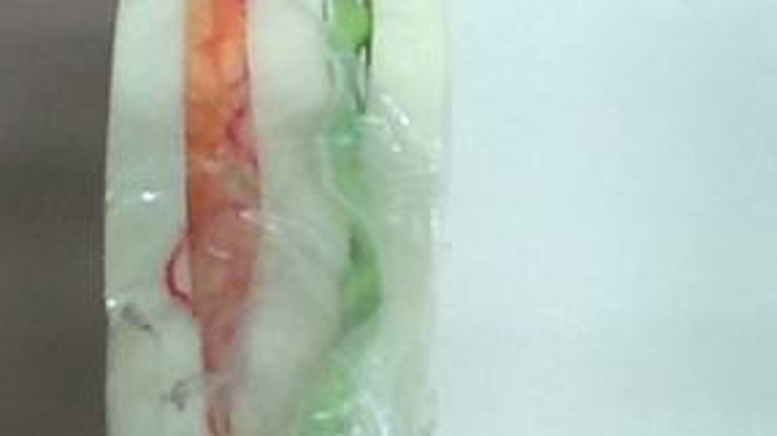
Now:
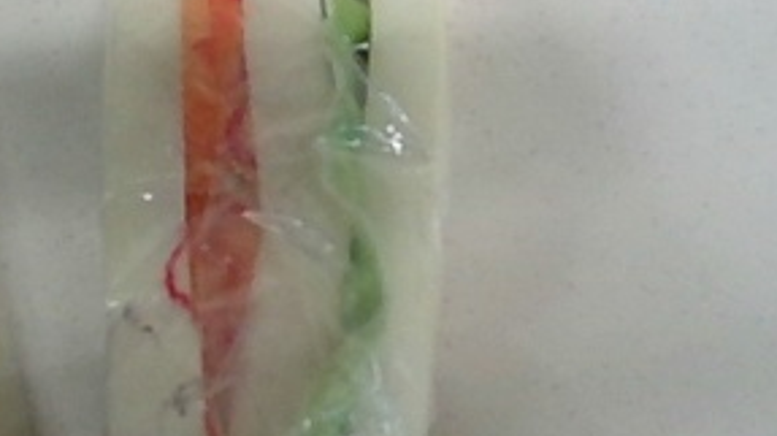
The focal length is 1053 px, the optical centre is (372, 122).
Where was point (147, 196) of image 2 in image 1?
moved
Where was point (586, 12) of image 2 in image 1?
[580, 156]
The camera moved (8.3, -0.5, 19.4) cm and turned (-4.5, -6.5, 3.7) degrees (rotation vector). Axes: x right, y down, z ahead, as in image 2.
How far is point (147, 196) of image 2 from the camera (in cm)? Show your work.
In image 1: it moved, so can't triangulate
Estimated depth ~ 13.1 cm
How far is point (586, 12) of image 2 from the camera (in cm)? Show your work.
In image 1: (580, 156)
Lens distortion: small
Corrected for the turn = (580, 156) rotated by (4.5, 6.5, -3.7) degrees = (707, 55)
Shift in x = 707 - 586 = 121 px
Pixels from centre = 707 - 372 = 335 px
Depth = (focal length * move right - pixels from centre * move ahead) / shift = (1053 * 8.3 - 335 * 19.4) / 121 = (8739.9 - 6499) / 121 = 2240.9 / 121 = 18.5 cm
